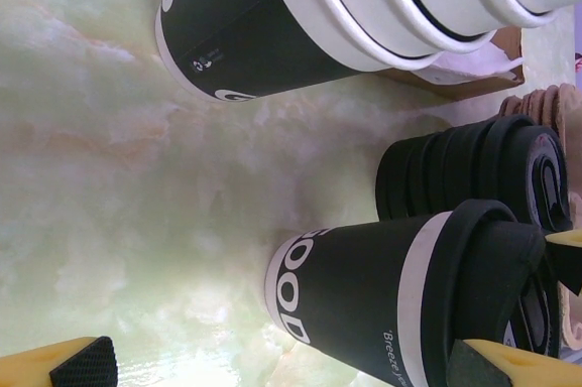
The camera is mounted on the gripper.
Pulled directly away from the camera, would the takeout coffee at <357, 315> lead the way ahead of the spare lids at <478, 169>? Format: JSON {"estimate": "no"}
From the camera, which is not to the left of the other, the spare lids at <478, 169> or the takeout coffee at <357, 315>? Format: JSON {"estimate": "the spare lids"}
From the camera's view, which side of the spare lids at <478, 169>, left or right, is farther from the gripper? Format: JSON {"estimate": "right"}
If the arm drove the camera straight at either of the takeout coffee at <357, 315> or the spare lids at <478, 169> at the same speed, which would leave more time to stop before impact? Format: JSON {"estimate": "the spare lids"}
